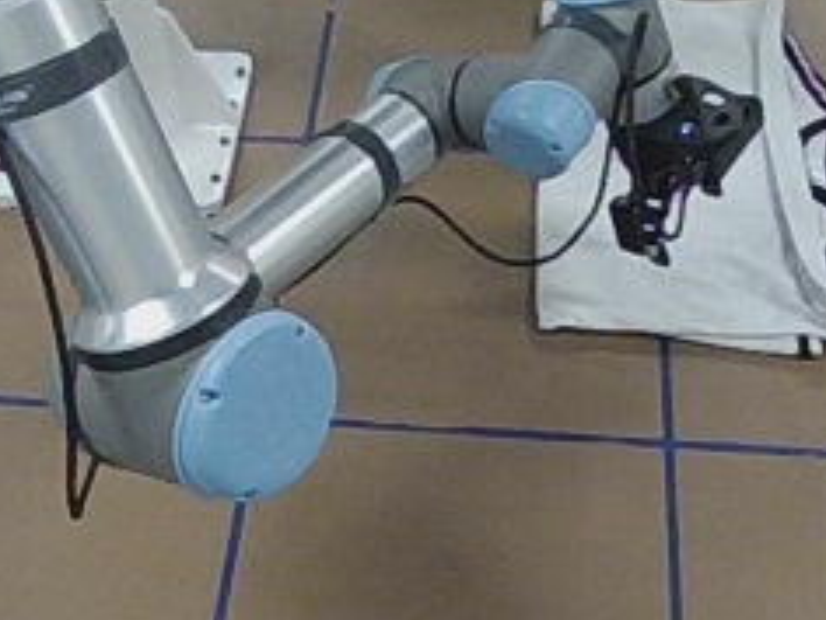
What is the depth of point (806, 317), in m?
1.30
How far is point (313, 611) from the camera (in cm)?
113.1
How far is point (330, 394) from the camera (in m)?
0.80
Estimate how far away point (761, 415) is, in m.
1.26
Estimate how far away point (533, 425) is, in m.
1.25
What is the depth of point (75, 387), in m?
0.82
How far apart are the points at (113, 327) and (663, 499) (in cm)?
61.9
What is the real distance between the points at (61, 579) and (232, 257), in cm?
49.8
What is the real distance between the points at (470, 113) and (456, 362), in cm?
32.5
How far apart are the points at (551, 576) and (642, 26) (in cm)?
46.8
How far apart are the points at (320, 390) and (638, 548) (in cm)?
47.2
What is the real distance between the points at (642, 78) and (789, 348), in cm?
36.9
